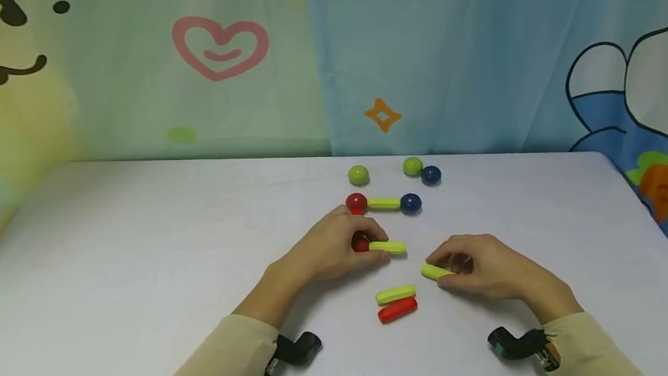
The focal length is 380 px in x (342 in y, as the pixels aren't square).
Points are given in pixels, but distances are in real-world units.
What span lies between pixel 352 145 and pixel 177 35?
1.065ft

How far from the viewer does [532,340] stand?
15.91 inches

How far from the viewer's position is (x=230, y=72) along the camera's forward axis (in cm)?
57.5

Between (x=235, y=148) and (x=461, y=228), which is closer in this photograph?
(x=461, y=228)

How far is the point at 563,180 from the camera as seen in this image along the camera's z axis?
61.3 cm

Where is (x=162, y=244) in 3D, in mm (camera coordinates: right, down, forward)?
(-243, 90, 581)

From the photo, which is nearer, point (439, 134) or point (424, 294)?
point (424, 294)

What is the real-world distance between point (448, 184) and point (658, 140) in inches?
13.46

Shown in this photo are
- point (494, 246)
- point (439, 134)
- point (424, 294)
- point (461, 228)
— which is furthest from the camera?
point (439, 134)

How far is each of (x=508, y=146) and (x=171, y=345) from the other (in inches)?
25.20

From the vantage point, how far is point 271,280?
456 mm

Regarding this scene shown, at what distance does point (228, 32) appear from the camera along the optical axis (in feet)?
1.678

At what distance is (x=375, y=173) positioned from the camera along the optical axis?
65.3 centimetres

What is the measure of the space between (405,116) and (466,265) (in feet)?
0.903

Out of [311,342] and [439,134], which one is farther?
[439,134]

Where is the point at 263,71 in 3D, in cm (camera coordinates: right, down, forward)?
(-10.5, -19.7, 57.8)

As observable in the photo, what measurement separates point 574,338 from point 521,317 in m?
0.118

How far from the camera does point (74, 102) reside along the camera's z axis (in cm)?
58.3

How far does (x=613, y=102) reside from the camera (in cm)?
58.2

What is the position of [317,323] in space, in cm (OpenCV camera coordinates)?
(-1.9, 18.9, 49.2)

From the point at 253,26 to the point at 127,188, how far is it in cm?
35.5

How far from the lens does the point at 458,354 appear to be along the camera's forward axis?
1.493ft

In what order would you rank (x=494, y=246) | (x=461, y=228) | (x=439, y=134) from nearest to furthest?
(x=494, y=246), (x=461, y=228), (x=439, y=134)
